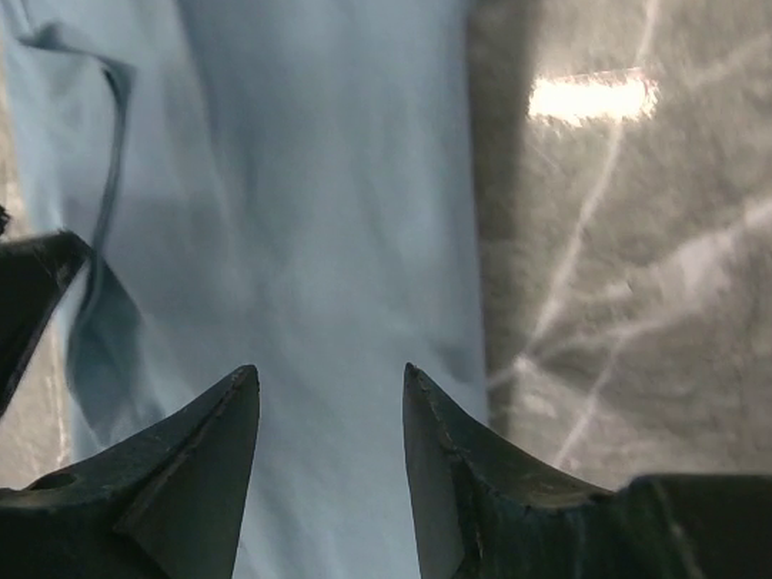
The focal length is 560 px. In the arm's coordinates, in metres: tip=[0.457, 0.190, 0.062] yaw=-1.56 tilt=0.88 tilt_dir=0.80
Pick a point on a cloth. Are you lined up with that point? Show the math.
Cloth: at (249, 136)
Where the gripper would land if it went straight down: (406, 344)
Offset right in the image ≈ -0.064 m
Offset up in the image ≈ 0.062 m
Image right, in the arm's axes = (cos(yaw), sin(yaw)) = (cos(-1.56), sin(-1.56)) = (0.011, -1.000)
Image up, in the arm's axes = (-sin(yaw), cos(yaw)) = (1.000, 0.011)
Move = offset right × image right + offset up × image up = -0.064 × (0.011, -1.000) + 0.062 × (1.000, 0.011) = (0.061, 0.065) m
Target = tip + move = (0.457, 0.190) + (0.061, 0.065) = (0.518, 0.255) m
Length of the move = √(0.061² + 0.065²) = 0.089 m
Lined up (within 0.02 m)? 0.089 ≥ 0.02, so no
